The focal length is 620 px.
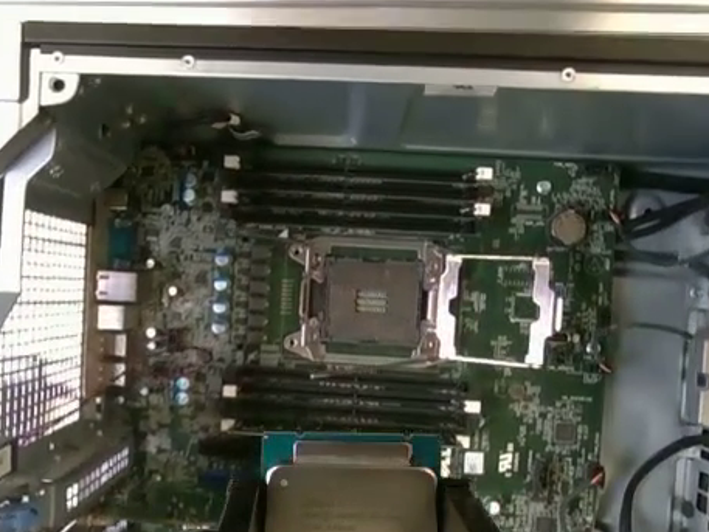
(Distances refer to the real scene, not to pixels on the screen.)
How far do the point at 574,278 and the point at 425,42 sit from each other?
0.208 metres

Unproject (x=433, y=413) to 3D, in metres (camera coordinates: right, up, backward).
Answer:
(0.048, -0.090, -0.373)

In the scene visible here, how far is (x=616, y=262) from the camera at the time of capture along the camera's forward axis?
0.400 metres

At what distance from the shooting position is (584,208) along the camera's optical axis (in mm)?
385

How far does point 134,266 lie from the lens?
367mm

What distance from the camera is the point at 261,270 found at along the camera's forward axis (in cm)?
37.0

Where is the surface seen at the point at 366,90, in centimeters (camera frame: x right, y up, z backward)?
(0.5, 7.7, -28.0)

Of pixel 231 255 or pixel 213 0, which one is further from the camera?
pixel 231 255

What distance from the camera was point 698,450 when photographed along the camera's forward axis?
1.272 ft

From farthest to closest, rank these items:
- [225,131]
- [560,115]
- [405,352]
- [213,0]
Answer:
[405,352]
[225,131]
[560,115]
[213,0]

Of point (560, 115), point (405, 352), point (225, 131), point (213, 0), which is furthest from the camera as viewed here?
point (405, 352)

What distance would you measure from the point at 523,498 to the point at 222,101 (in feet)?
0.952

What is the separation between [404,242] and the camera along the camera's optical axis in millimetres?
378

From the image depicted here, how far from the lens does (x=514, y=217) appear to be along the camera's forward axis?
383 mm

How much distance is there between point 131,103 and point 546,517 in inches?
13.26

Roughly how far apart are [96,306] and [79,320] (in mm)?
18

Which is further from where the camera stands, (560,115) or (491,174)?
(491,174)

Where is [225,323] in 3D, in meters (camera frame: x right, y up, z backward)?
(-0.079, -0.035, -0.370)

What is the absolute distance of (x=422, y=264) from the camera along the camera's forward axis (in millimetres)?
375

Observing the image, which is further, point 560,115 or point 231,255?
point 231,255

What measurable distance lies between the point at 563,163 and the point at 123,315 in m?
0.277

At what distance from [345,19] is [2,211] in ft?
0.507

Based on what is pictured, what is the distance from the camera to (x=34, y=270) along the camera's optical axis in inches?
10.91
